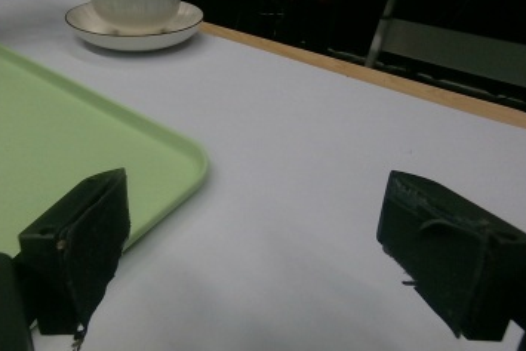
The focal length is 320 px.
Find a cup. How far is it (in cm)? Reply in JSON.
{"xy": [138, 14], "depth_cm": 37.7}
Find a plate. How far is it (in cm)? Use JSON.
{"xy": [116, 43], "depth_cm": 37.4}
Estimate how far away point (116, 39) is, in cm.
36.9
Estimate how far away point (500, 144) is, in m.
0.29
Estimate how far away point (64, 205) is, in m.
0.07
